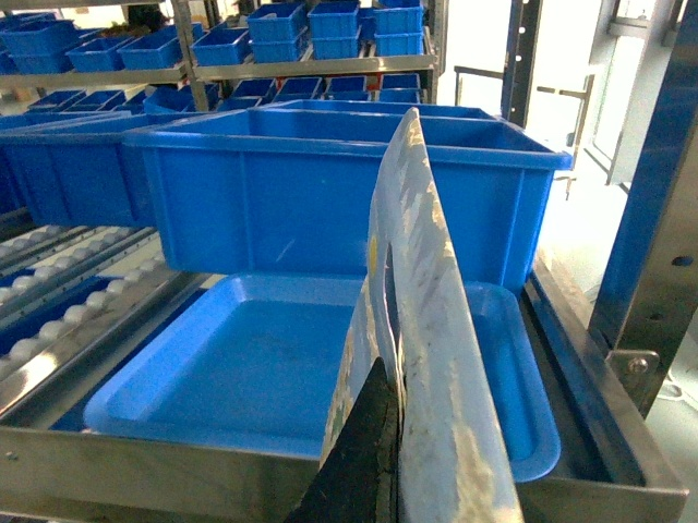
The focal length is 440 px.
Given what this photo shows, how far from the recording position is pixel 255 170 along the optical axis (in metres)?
0.455

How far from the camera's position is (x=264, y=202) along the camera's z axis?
470mm

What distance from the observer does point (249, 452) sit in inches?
11.04

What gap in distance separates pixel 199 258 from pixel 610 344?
0.430 meters

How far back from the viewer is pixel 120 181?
72.7 centimetres

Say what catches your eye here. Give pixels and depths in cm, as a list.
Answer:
- blue tray [252, 361]: 40.1 cm

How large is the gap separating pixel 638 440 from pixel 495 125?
54.6 cm

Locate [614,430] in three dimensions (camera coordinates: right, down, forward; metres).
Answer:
(0.175, 0.109, 0.299)

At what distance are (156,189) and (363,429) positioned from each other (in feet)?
1.581

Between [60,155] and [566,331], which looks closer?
[566,331]

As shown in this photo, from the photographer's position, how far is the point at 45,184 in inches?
29.27

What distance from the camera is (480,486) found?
6.1 centimetres

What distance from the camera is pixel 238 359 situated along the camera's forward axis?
40.2 centimetres

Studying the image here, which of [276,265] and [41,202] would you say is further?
[41,202]

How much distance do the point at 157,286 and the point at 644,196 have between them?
494mm

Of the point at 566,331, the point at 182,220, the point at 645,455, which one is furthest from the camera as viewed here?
the point at 182,220

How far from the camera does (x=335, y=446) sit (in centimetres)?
7.0

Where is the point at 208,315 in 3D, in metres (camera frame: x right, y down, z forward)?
(-0.152, 0.044, 0.442)
